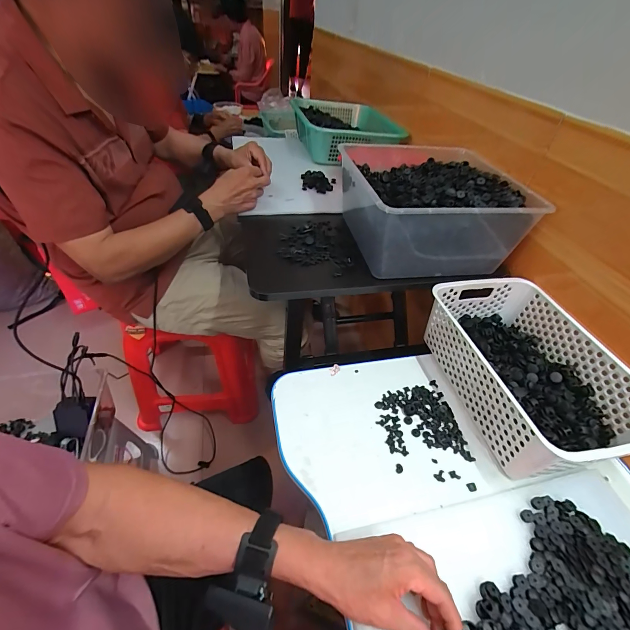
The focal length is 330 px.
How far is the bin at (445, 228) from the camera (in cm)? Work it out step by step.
Endpoints: (342, 209), (554, 209)
True span ≈ 41.5 cm
Span in pixels = 554 − 342 = 212 px
Depth = focal length × true span / span in pixels = 330 × 41.5 / 212 = 64.6 cm
